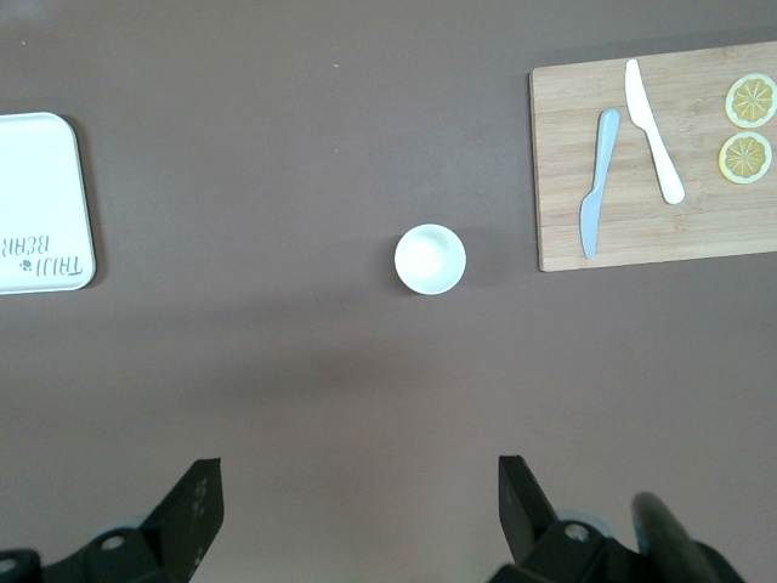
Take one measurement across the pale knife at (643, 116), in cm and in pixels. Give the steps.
True size ≈ 17.2 cm
Edges: (625, 66), (675, 203)
Size in pixels = √((675 - 625)² + (203 - 66)²) = 146 px
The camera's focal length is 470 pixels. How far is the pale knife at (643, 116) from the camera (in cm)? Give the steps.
Distance from the camera = focal length × true size / size in pixels = 470 × 17.2 / 146 = 55.4 cm
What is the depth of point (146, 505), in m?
0.65
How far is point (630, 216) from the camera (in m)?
0.57
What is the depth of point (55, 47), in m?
0.57
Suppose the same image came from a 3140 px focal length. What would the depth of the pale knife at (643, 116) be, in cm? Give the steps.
Distance from the camera = focal length × true size / size in pixels = 3140 × 17.2 / 146 = 369.9 cm
